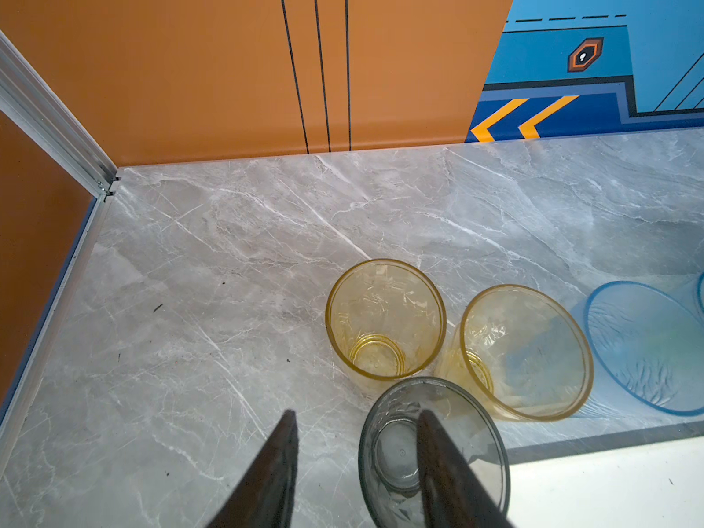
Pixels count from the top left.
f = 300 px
Query: distance camera point (329, 273)
In inches, please.
Result: 15 inches
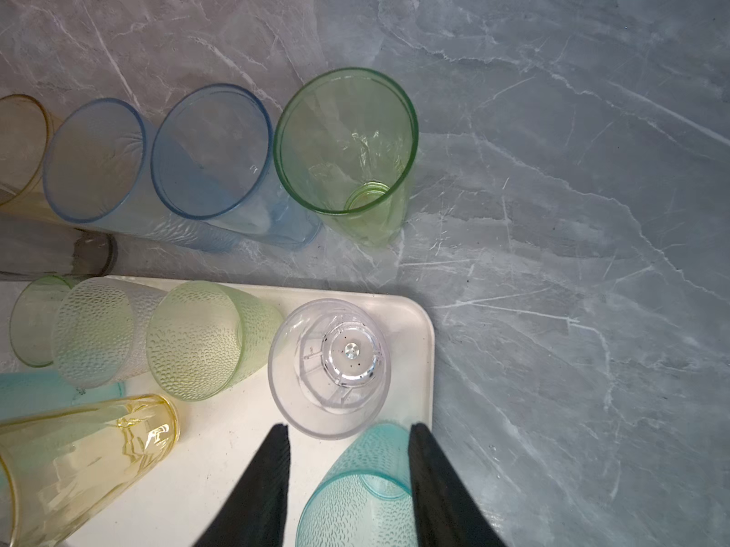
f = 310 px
Query: distance camera point (466, 153)
In inches, please.
Result: 12 inches
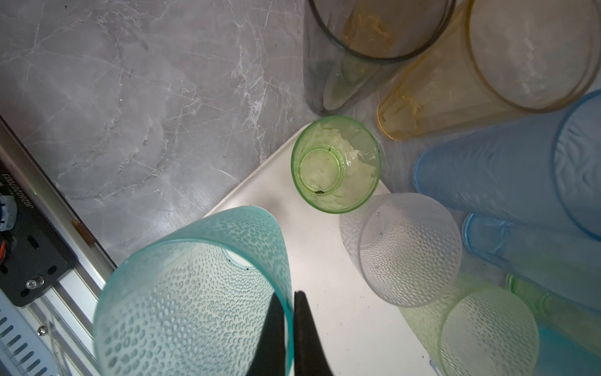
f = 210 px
Query: distance camera point (409, 143)
In inches, please.
Result: 10 inches
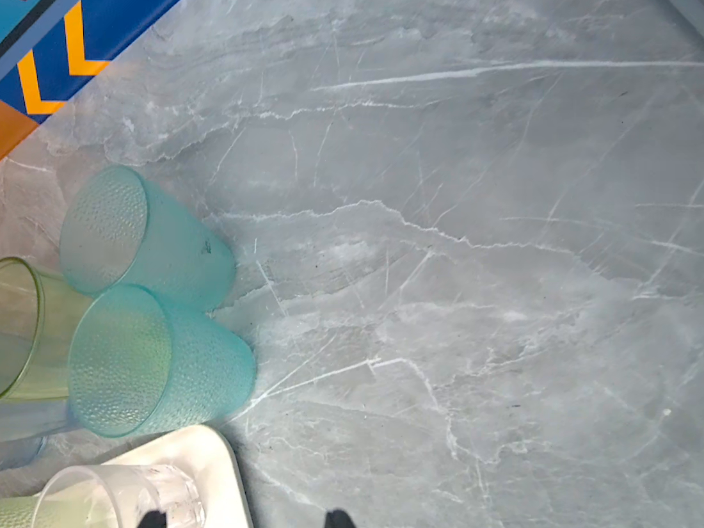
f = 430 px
Query: distance camera point (483, 250)
In inches, please.
Result: 11 inches
